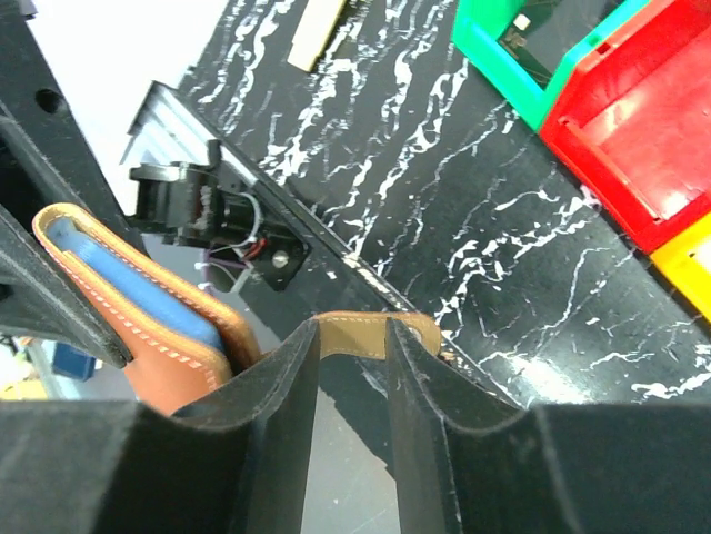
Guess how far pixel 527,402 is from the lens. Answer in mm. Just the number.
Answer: 358
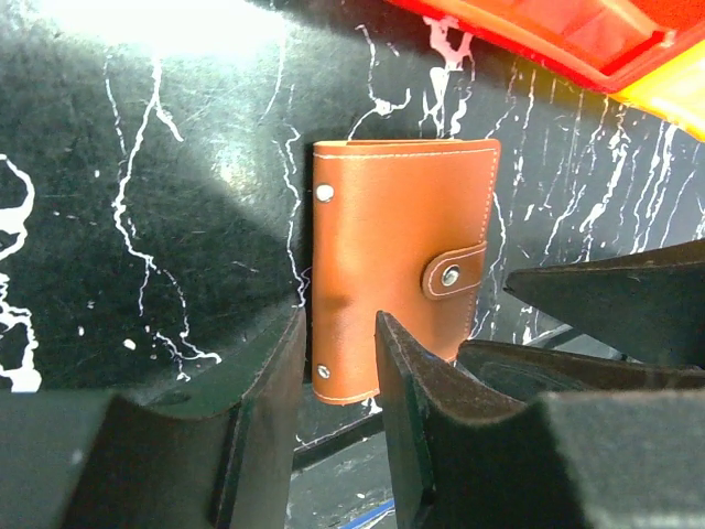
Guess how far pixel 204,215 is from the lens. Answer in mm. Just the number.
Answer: 139
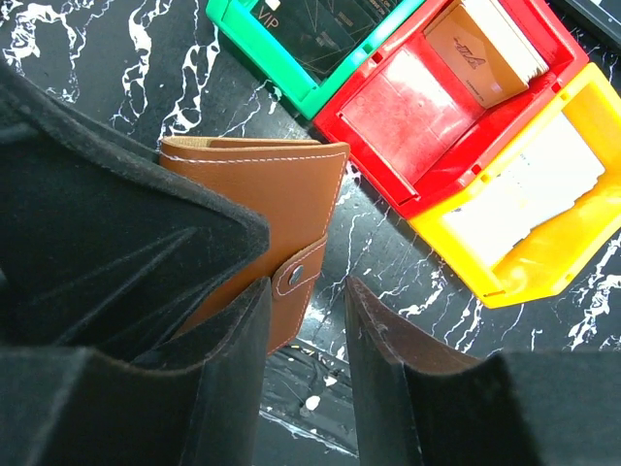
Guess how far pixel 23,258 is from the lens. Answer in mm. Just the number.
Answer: 72
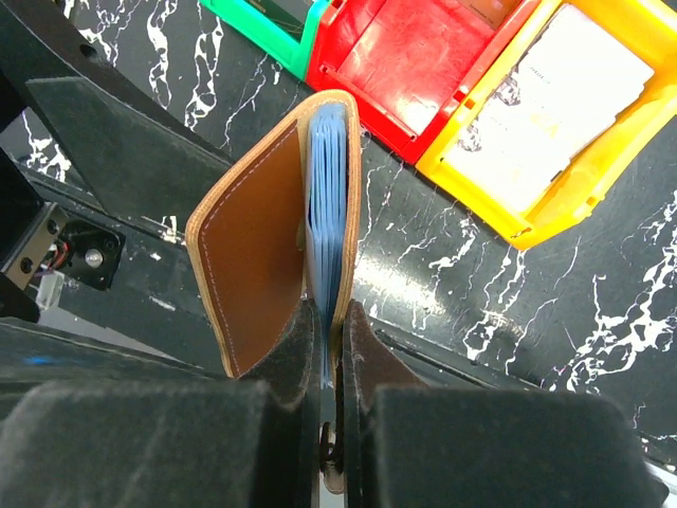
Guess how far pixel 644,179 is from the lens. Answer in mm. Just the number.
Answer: 360
